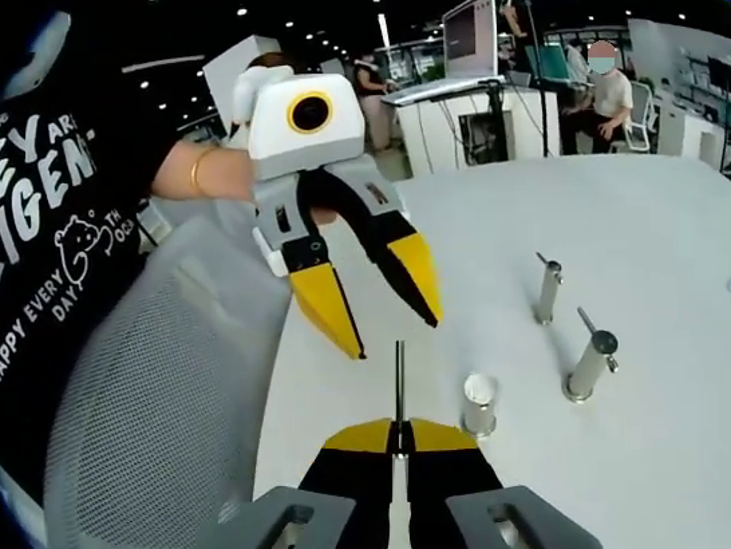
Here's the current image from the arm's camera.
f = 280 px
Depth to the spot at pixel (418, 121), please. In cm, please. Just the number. 176.6
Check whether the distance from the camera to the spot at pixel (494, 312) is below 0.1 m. no
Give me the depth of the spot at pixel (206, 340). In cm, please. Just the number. 26.0
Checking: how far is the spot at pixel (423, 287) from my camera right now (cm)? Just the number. 13.4
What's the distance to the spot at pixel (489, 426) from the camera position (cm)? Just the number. 15.8
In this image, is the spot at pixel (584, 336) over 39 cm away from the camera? no
